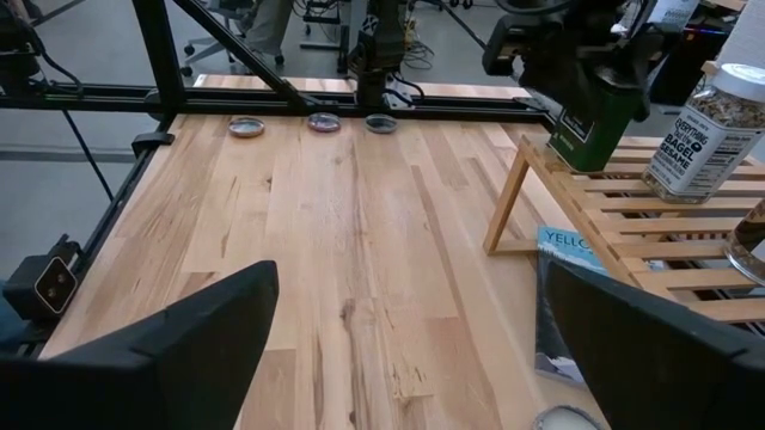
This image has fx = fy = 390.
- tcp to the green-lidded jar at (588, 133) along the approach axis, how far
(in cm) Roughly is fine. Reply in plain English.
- Close to 25 centimetres.
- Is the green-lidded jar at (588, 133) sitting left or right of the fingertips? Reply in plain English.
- My answer: right.
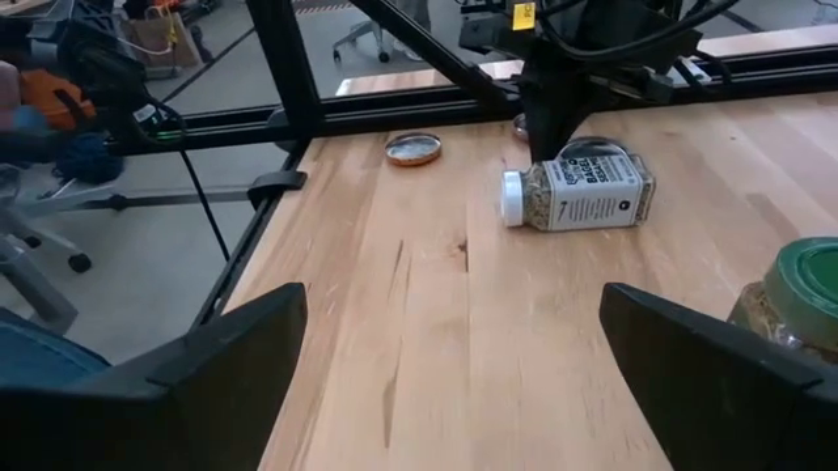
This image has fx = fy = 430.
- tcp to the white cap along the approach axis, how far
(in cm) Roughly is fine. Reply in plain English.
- Close to 22 centimetres.
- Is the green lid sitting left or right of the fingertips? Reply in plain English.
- My answer: right.
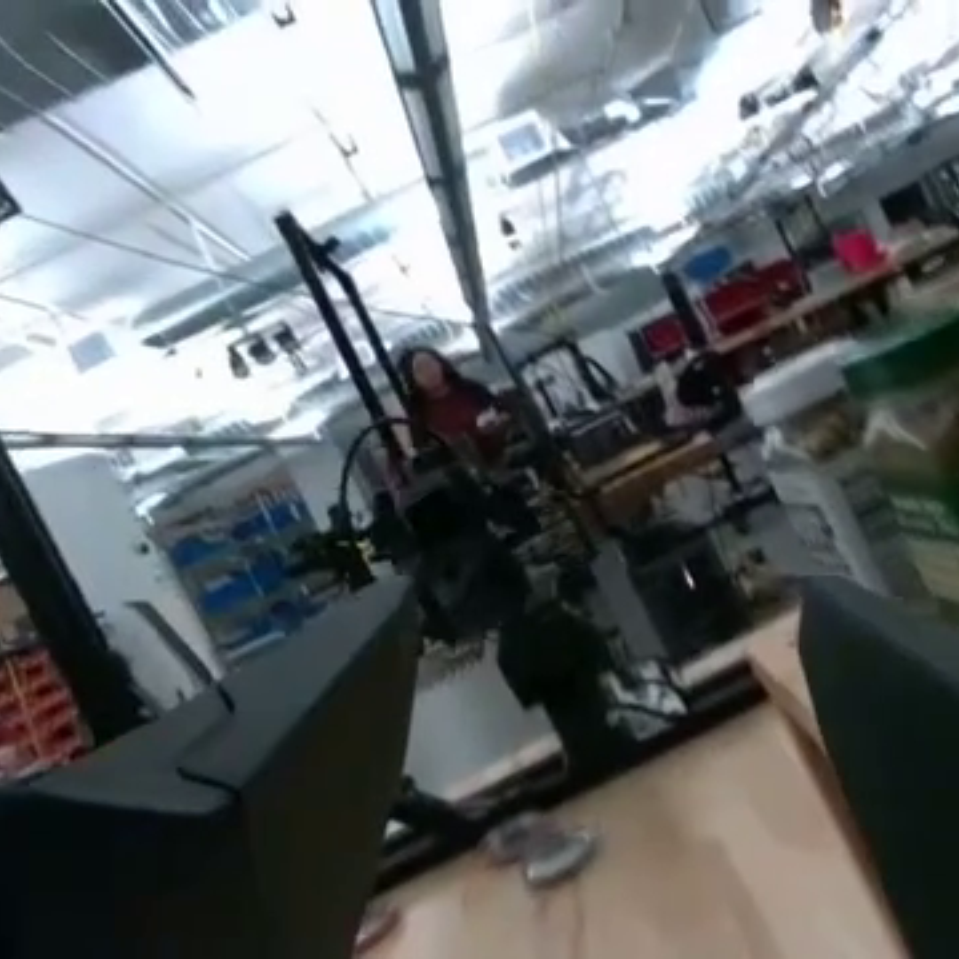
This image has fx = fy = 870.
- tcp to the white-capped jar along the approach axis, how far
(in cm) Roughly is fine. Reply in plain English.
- Close to 19 centimetres.
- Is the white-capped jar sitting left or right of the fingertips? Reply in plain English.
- My answer: right.
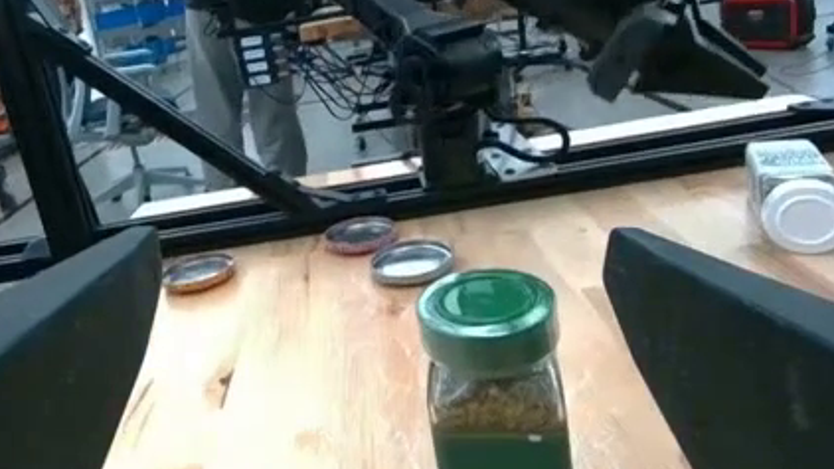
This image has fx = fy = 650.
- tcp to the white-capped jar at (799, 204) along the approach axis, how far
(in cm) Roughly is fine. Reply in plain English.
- Close to 26 centimetres.
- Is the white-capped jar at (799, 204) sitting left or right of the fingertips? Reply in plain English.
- My answer: right.
